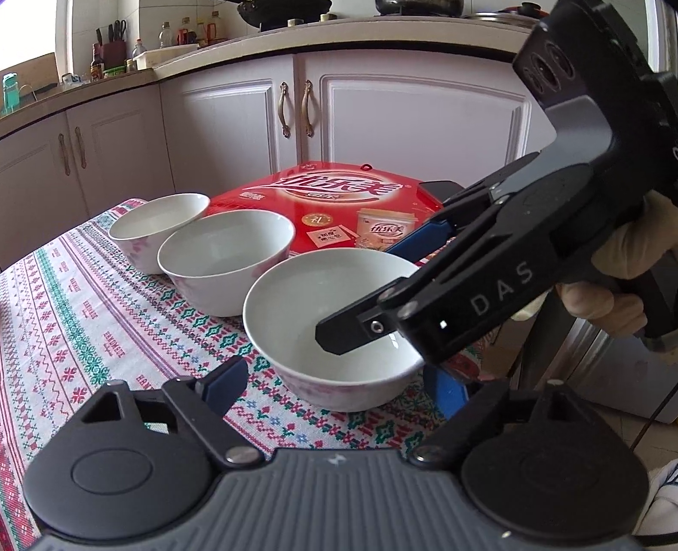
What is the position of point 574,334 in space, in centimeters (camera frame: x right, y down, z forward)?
(38.1, 9.2, 41.0)

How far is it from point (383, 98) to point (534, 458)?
0.695 m

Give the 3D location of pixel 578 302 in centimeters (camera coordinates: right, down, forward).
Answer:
(11.4, 1.2, 12.1)

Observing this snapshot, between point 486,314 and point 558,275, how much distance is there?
0.083ft

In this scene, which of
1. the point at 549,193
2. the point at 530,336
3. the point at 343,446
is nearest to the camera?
the point at 549,193

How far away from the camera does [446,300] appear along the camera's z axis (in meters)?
0.088

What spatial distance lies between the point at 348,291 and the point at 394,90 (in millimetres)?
554

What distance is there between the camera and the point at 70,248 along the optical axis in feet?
1.139

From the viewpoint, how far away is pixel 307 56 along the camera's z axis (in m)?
0.622

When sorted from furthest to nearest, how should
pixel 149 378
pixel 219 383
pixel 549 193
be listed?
pixel 149 378 > pixel 219 383 > pixel 549 193

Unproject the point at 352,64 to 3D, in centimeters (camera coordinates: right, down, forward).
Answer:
(3.0, -46.2, 59.2)

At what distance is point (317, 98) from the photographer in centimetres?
67.7

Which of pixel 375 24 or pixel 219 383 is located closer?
pixel 219 383

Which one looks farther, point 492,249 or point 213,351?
point 213,351

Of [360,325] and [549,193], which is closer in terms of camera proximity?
[549,193]

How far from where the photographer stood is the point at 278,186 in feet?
1.667

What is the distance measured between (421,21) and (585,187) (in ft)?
1.874

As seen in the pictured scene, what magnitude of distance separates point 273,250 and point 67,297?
0.244 m

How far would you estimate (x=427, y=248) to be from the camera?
0.201 meters

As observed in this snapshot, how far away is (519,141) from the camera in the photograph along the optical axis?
0.512m

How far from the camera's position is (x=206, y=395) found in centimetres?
10.0

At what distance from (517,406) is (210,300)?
0.195m

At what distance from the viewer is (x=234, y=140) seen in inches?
33.53
